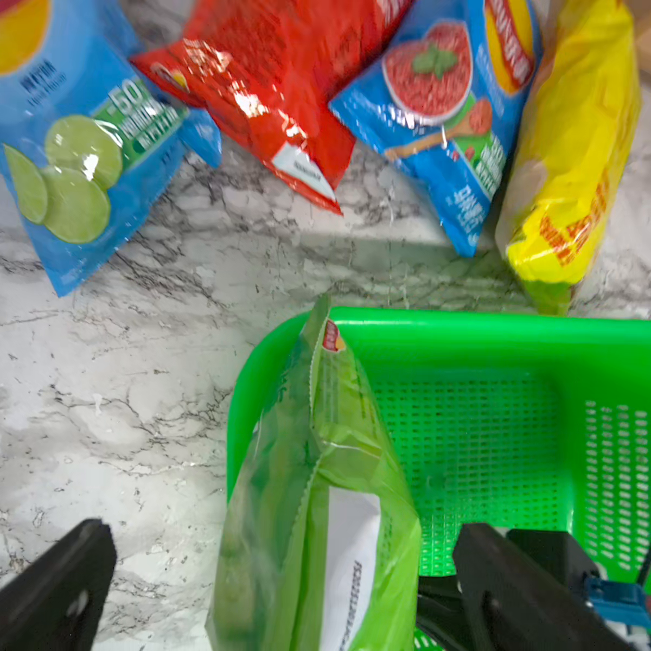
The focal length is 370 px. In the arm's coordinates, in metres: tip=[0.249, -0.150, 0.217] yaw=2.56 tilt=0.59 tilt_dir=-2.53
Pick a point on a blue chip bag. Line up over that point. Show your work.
Blue chip bag: pixel (434, 104)
Spot straight below the gripper: (234, 444)
Error right in the image ≈ 0.137 m
Error up in the image ≈ 0.207 m
Image right, in the arm's axes = (cos(yaw), sin(yaw)) = (cos(2.56), sin(2.56)) = (-0.836, 0.549)
Image up, in the arm's axes = (-sin(yaw), cos(yaw)) = (-0.549, -0.836)
Move = error right × image right + error up × image up = 0.137 × (-0.836, 0.549) + 0.207 × (-0.549, -0.836) = (-0.228, -0.098) m
Target = tip + move = (0.249, -0.150) + (-0.228, -0.098) = (0.021, -0.248) m
Length of the move = √((-0.228)² + (-0.098)²) = 0.248 m
Already lined up (within 0.02 m)? 0.248 ≥ 0.02, so no
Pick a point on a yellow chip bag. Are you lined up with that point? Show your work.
Yellow chip bag: pixel (582, 104)
Spot straight below the gripper: (234, 444)
Error right in the image ≈ 0.239 m
Error up in the image ≈ 0.210 m
Image right, in the arm's axes = (cos(yaw), sin(yaw)) = (cos(2.56), sin(2.56)) = (-0.836, 0.549)
Image up, in the arm's axes = (-sin(yaw), cos(yaw)) = (-0.549, -0.836)
Move = error right × image right + error up × image up = 0.239 × (-0.836, 0.549) + 0.210 × (-0.549, -0.836) = (-0.315, -0.044) m
Target = tip + move = (0.249, -0.150) + (-0.315, -0.044) = (-0.066, -0.194) m
Length of the move = √((-0.315)² + (-0.044)²) = 0.318 m
Lined up (within 0.02 m)? 0.318 ≥ 0.02, so no
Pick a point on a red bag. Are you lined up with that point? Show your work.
Red bag: pixel (261, 62)
Spot straight below the gripper: (234, 444)
Error right in the image ≈ 0.016 m
Error up in the image ≈ 0.218 m
Image right, in the arm's axes = (cos(yaw), sin(yaw)) = (cos(2.56), sin(2.56)) = (-0.836, 0.549)
Image up, in the arm's axes = (-sin(yaw), cos(yaw)) = (-0.549, -0.836)
Move = error right × image right + error up × image up = 0.016 × (-0.836, 0.549) + 0.218 × (-0.549, -0.836) = (-0.133, -0.173) m
Target = tip + move = (0.249, -0.150) + (-0.133, -0.173) = (0.116, -0.323) m
Length of the move = √((-0.133)² + (-0.173)²) = 0.218 m
Lined up (within 0.02 m)? 0.218 ≥ 0.02, so no
